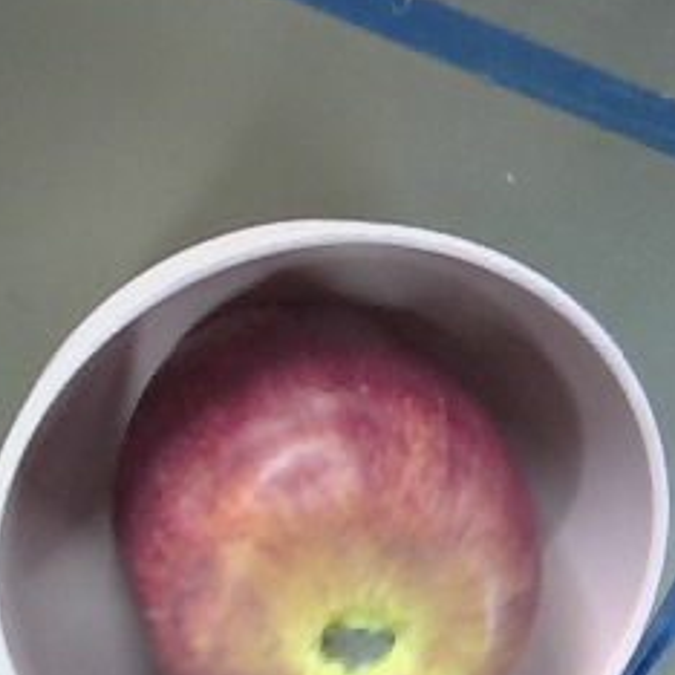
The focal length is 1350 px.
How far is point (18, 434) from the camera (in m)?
0.211
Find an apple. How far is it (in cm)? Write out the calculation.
Position in the image: (321, 506)
Opposite edges: (132, 585), (514, 464)
Size in pixels = √((514 − 132)² + (585 − 464)²) = 401 px
Real size ≈ 6.6 cm
Distance = focal length × real size ÷ size in pixels = 1350 × 6.6 ÷ 401 = 22.2 cm
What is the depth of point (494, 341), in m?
0.240
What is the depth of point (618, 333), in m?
0.283
